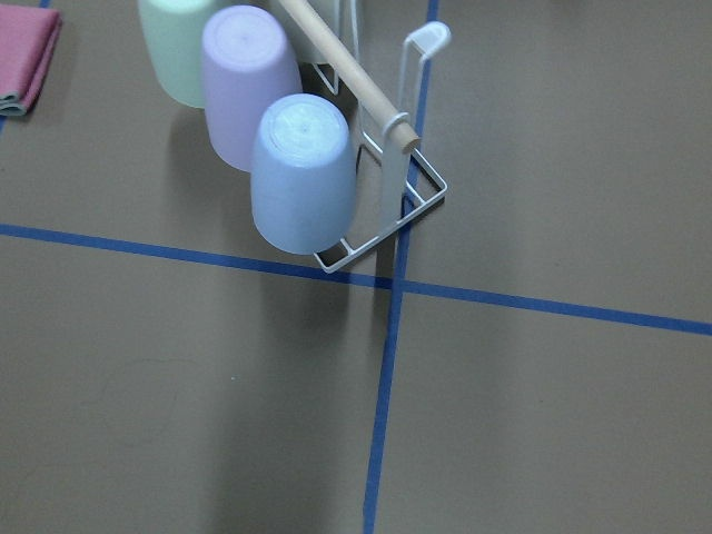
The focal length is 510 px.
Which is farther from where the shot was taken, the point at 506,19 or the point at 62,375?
the point at 506,19

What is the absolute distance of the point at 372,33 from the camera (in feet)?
1.57

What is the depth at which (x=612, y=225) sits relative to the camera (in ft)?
1.35

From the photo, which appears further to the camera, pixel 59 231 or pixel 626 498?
pixel 59 231

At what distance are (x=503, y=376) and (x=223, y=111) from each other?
0.923 feet

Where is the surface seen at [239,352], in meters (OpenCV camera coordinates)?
(-0.094, 0.071, 0.416)

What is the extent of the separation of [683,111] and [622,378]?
232 millimetres

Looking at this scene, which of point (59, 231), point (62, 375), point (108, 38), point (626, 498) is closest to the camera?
point (626, 498)

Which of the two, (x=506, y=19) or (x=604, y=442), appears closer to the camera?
(x=604, y=442)

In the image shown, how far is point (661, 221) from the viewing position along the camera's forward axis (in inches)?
16.13

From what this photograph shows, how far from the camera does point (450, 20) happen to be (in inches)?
18.72

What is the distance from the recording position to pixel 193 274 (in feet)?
1.43

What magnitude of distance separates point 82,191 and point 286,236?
24.2cm

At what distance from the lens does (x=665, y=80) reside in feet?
1.44

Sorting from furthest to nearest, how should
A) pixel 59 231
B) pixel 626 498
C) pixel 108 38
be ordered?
1. pixel 108 38
2. pixel 59 231
3. pixel 626 498

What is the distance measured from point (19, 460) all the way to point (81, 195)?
0.747ft

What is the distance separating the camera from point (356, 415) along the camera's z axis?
396 millimetres

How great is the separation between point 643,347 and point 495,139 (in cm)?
20.4

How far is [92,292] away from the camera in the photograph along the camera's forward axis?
1.444 feet

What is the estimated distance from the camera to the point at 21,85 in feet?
1.58

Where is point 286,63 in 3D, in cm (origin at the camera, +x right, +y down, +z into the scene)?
(-4.6, -13.2, 33.8)

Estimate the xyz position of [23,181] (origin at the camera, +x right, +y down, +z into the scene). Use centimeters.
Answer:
(-30.7, -7.7, 47.2)

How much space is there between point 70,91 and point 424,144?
13.42 inches
